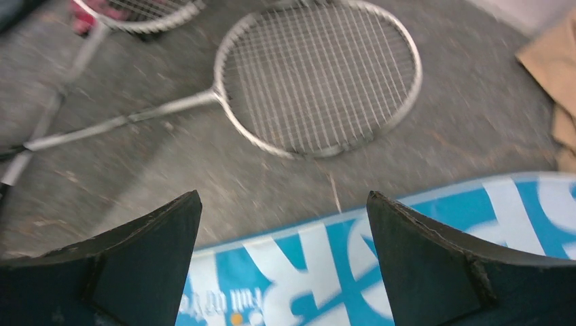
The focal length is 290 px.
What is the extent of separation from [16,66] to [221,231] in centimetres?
35.7

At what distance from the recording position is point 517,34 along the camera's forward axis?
1.176ft

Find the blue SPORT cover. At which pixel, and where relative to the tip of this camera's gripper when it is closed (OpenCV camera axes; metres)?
[326,278], offset (0.040, 0.095, 0.136)

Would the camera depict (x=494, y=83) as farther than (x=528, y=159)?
Yes

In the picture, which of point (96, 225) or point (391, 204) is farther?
point (96, 225)

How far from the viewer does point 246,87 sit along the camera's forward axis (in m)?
0.360

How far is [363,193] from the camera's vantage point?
1.059 feet

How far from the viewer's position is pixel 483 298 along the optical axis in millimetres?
62

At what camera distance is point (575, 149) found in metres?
0.308

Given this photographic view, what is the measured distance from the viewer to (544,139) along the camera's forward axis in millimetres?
326

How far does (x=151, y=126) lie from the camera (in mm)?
356

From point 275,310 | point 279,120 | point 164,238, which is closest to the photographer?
point 164,238

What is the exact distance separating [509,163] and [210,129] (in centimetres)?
34.2

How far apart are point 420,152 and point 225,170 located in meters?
0.222

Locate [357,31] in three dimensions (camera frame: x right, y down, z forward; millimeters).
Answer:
(89, -166, 367)

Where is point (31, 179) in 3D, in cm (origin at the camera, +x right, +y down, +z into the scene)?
(-30.5, 1.9, 34.8)

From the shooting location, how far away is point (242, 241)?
1.003 feet

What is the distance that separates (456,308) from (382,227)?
5.5 centimetres
